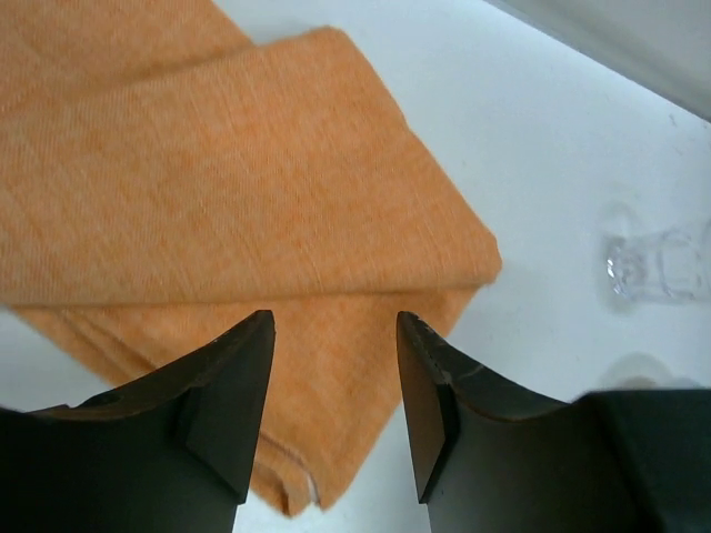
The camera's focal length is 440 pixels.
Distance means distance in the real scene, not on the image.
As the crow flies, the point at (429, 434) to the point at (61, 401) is 22.1 cm.
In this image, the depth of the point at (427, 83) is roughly 35.5 cm.
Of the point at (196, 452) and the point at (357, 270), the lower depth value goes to the point at (196, 452).
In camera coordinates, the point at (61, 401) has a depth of 22.8 cm.
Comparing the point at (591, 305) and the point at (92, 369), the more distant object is the point at (591, 305).
